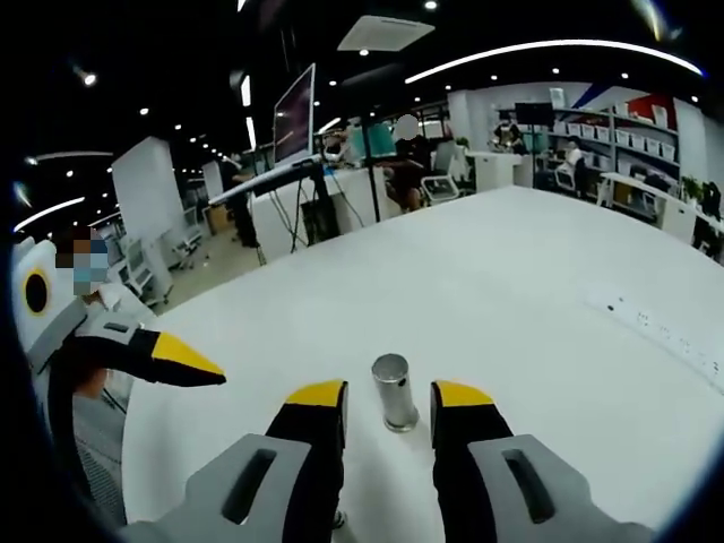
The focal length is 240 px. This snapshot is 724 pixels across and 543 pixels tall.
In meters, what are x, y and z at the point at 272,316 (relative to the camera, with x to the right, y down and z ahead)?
(-0.134, 0.052, 0.282)

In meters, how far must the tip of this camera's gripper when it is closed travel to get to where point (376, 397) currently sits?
0.053

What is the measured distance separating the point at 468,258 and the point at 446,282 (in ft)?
0.236

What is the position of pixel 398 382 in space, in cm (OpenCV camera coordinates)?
(1.1, 5.4, 11.1)

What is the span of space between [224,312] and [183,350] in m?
0.238

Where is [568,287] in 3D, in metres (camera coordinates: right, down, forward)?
(0.239, 0.015, 0.229)

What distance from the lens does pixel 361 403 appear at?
0.164m

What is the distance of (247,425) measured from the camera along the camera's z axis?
0.483 feet

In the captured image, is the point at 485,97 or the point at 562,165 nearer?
the point at 562,165

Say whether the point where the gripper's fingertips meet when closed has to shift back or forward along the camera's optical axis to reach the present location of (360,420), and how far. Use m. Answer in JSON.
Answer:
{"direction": "forward", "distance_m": 0.025}

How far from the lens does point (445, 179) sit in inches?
80.49

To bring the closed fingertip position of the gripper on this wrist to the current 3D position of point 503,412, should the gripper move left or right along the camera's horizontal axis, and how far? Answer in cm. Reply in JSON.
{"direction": "right", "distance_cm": 8.6}

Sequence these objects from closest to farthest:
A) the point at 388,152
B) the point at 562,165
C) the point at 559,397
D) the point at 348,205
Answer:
the point at 559,397
the point at 388,152
the point at 348,205
the point at 562,165

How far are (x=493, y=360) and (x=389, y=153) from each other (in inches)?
65.33

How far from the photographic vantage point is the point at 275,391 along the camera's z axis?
0.179 m

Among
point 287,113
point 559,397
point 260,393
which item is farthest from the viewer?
point 287,113

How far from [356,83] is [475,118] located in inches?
184.99

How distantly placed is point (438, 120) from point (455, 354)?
19.565 ft

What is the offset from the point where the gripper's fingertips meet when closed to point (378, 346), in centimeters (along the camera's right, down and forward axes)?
(-0.3, 0.4, 9.0)

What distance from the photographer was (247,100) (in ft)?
9.220

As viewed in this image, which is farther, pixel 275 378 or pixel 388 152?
pixel 388 152

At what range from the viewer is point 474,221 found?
46.4cm

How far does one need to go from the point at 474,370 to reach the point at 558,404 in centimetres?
7.9

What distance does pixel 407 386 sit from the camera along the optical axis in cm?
11.8

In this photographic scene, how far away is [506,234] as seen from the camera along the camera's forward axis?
0.388 m

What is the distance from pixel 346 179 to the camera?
1.838m

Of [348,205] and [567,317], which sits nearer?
[567,317]
